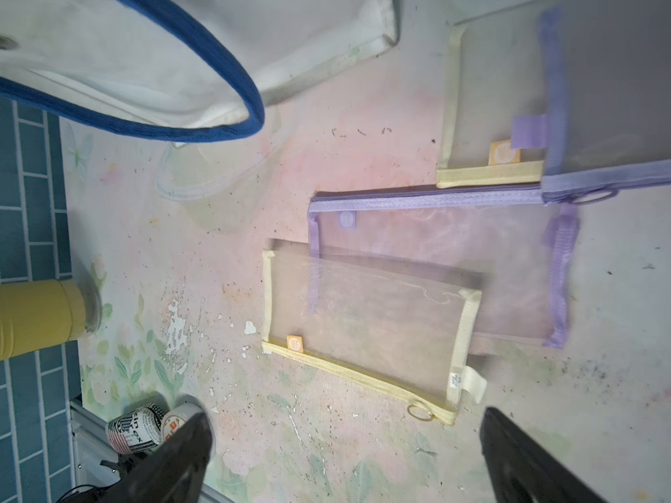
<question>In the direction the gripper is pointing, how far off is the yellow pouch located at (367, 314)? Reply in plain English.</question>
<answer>Around 17.1 cm forward.</answer>
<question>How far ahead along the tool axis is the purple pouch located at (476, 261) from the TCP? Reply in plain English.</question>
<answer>Still 15.1 cm.</answer>
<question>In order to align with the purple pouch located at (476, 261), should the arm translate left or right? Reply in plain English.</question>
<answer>Should be right.</answer>
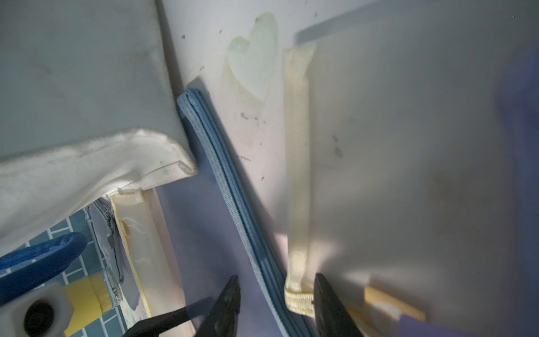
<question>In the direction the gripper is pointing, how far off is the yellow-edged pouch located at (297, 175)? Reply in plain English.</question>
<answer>Around 1.3 cm forward.</answer>
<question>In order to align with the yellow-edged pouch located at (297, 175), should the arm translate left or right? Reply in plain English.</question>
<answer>Should be right.</answer>
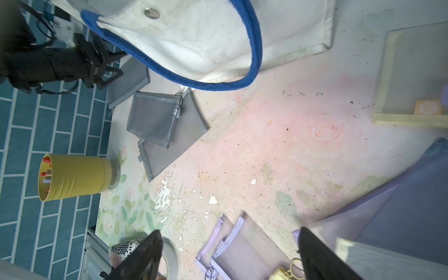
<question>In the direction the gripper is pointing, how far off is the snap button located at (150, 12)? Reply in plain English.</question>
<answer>Around 11.0 cm forward.</answer>
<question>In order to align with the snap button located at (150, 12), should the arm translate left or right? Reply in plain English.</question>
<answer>Should be left.</answer>
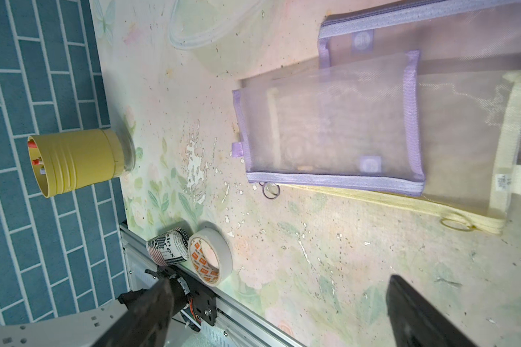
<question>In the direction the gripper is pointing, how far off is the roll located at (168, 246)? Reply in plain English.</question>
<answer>Around 27.7 cm forward.</answer>
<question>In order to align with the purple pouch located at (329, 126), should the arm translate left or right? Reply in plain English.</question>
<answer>Should be right.</answer>
